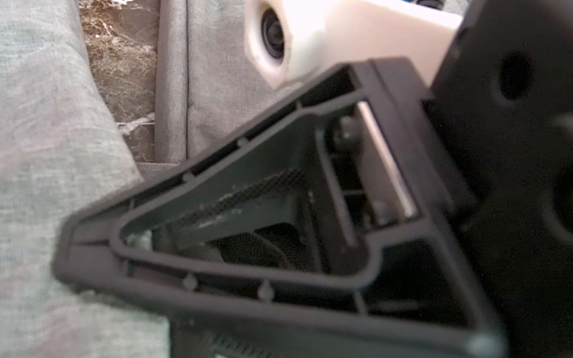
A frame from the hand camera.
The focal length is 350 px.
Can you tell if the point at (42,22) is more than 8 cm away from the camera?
yes
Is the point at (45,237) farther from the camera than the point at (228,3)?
no
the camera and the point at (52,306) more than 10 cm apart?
no
